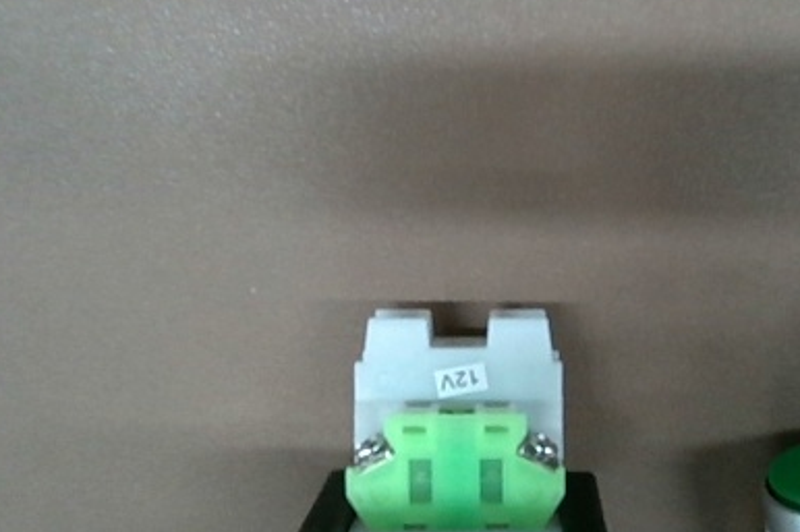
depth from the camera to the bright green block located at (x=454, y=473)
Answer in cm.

about 14.1 centimeters

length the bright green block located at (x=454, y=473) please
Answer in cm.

about 3.4 centimeters

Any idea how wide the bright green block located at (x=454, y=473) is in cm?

about 2.1 centimeters

